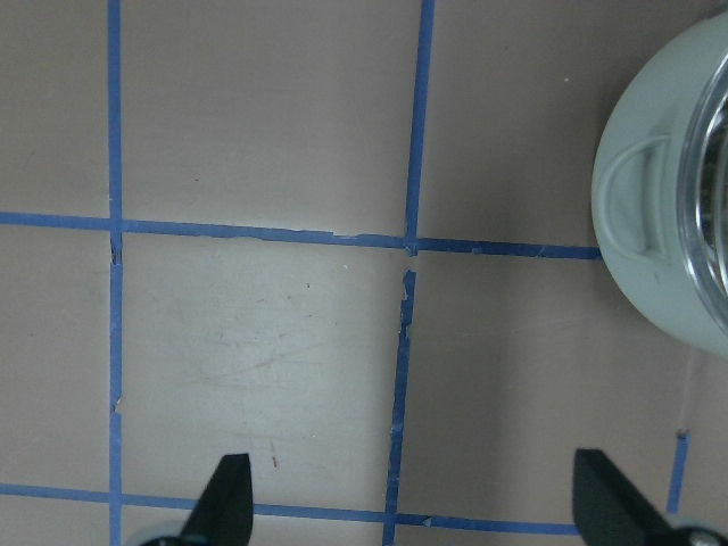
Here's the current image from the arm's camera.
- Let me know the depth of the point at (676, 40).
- 344 mm
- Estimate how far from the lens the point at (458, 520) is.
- 451 mm
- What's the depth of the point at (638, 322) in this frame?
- 423 mm
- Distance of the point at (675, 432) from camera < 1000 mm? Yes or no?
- yes
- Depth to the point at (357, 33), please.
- 397 mm
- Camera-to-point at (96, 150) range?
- 416 mm
